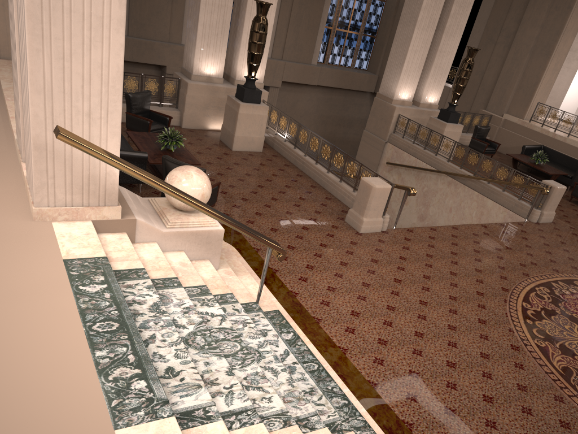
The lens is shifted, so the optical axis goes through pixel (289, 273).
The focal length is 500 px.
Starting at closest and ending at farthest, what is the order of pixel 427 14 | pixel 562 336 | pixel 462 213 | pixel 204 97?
pixel 562 336, pixel 204 97, pixel 462 213, pixel 427 14

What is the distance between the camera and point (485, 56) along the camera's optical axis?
16.7 meters

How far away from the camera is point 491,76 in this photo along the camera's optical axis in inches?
648

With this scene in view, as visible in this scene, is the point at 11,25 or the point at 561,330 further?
the point at 561,330

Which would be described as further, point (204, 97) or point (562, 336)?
point (204, 97)

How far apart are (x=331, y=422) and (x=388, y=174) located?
438 inches

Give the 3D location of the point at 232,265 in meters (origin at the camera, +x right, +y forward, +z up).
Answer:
(-0.68, 6.04, 0.11)

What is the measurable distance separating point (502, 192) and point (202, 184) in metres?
8.20

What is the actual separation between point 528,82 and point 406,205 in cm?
618

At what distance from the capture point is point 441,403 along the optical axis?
490cm

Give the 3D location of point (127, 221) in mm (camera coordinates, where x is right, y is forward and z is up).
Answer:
(-1536, 4740, 504)

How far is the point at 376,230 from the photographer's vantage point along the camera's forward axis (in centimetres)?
823

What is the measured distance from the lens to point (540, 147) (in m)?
14.7

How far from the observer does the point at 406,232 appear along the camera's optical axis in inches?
335

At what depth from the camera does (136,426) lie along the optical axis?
2715mm

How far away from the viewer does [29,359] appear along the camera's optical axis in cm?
296

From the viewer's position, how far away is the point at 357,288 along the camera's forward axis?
651cm

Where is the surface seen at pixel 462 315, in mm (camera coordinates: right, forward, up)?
(2255, 6481, -540)

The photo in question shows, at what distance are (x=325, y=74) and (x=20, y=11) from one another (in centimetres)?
1719

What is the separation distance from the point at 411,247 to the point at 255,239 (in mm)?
3983

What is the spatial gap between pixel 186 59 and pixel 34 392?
9.84 metres

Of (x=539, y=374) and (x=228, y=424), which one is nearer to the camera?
(x=228, y=424)

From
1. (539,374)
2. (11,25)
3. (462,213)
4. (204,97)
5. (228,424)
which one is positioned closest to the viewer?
(228,424)
